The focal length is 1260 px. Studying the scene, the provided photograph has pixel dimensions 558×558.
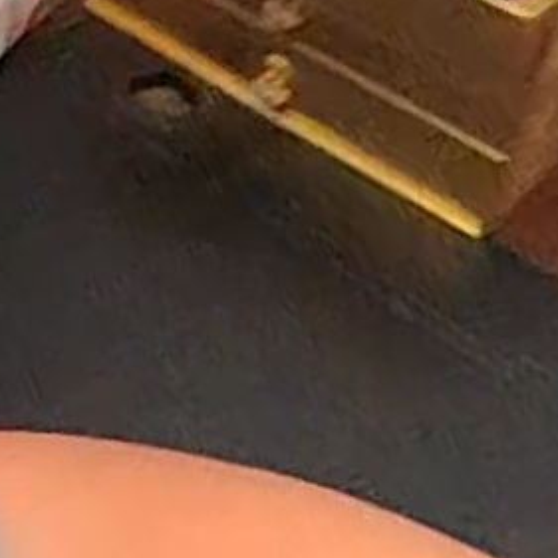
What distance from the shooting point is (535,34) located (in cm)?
60.5

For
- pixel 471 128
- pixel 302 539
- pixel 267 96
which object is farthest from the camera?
pixel 267 96

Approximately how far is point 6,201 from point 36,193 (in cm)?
1.9

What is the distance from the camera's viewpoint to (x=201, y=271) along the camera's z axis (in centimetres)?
73.5

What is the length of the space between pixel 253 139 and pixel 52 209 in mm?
128

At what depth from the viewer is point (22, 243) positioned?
0.727 meters

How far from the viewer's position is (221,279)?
2.411 feet

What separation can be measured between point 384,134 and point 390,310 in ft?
0.332

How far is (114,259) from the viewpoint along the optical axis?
734 millimetres

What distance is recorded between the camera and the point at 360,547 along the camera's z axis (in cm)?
30.8

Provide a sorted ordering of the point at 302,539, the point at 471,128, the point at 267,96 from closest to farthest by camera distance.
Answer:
1. the point at 302,539
2. the point at 471,128
3. the point at 267,96

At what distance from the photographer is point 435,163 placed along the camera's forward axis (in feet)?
2.333

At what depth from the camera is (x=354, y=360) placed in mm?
724

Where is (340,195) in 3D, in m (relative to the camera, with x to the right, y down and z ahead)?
(0.036, -0.049, 0.744)

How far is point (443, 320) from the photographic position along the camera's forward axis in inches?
28.42

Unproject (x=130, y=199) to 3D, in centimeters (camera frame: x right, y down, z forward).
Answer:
(-8.8, -4.7, 74.3)

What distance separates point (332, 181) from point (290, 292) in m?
0.071

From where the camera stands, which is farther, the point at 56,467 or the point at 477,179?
the point at 477,179

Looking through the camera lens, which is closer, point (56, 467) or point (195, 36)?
point (56, 467)

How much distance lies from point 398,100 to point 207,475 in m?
0.416

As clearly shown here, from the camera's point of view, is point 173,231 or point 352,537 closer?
point 352,537

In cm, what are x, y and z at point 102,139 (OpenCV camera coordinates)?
(-10.6, -8.3, 74.8)

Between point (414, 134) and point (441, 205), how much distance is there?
44 millimetres
